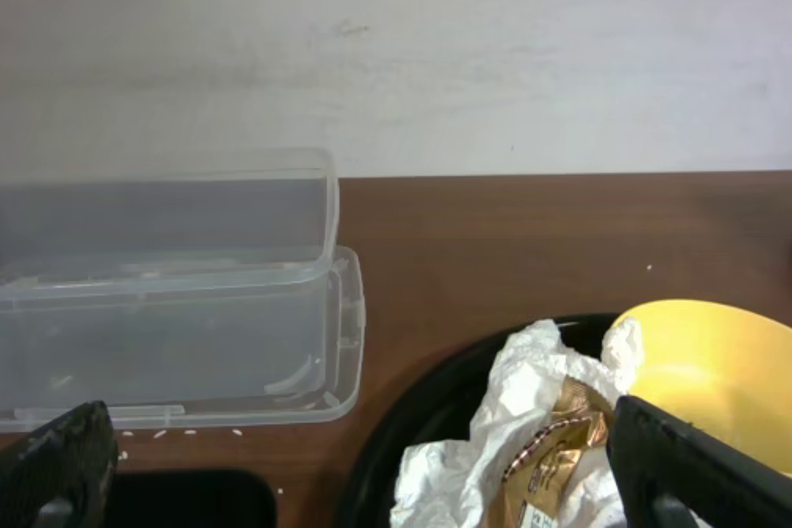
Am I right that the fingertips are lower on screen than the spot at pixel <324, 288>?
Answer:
yes
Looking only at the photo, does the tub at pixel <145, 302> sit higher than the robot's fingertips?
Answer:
yes
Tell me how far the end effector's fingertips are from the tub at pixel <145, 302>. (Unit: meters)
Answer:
around 0.199 m
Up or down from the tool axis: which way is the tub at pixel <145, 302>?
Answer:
down
